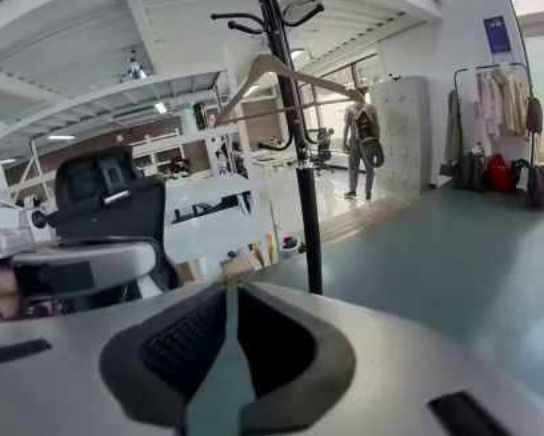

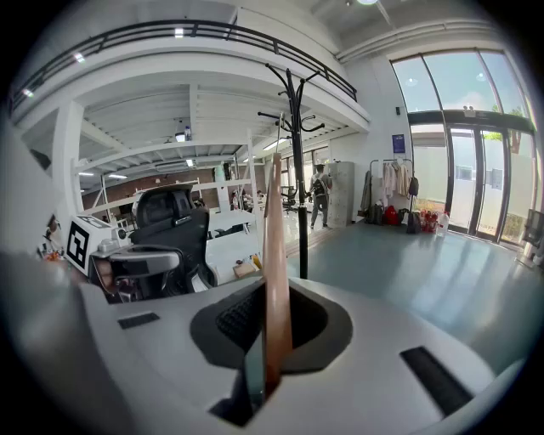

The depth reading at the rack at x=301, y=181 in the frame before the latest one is 0.60 m.
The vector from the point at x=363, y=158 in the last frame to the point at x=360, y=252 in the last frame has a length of 2.62 m.
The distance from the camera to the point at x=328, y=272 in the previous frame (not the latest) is 1.60 m.
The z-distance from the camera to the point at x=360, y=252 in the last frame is 1.78 m.
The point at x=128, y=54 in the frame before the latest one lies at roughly 1.78 m from the camera.
